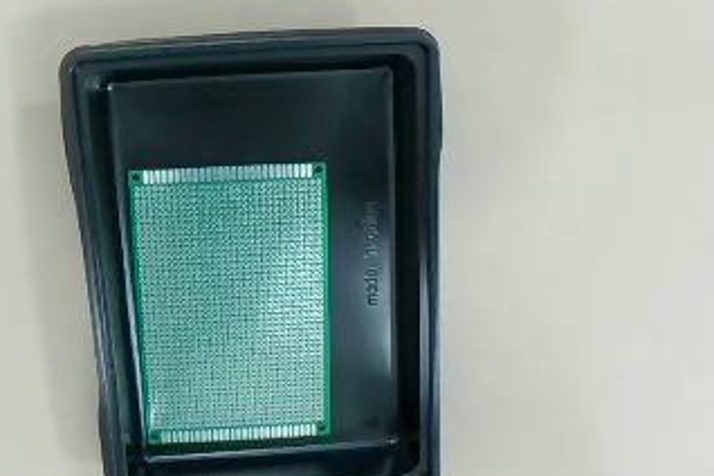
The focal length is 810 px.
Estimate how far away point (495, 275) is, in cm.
33.7
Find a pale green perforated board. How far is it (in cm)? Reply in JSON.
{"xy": [230, 241], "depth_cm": 32.5}
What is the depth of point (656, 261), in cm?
34.0
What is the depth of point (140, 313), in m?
0.33
